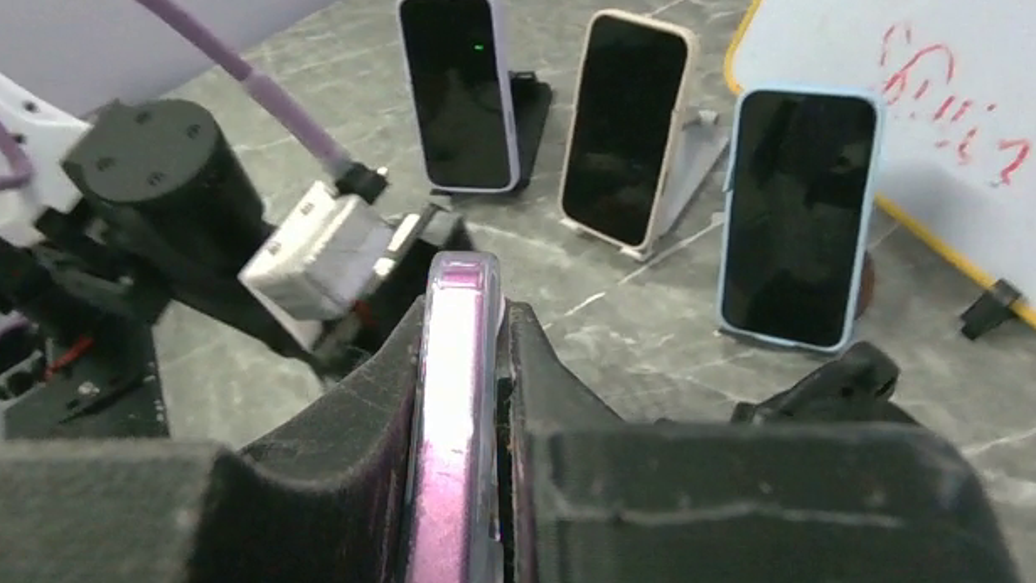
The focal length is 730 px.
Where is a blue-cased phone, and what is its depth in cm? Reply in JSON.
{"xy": [807, 137], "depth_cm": 38.9}
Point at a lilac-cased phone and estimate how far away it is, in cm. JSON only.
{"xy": [453, 538], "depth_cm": 8.4}
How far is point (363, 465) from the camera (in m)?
0.064
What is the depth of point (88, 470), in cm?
3.3
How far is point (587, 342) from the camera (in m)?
0.483
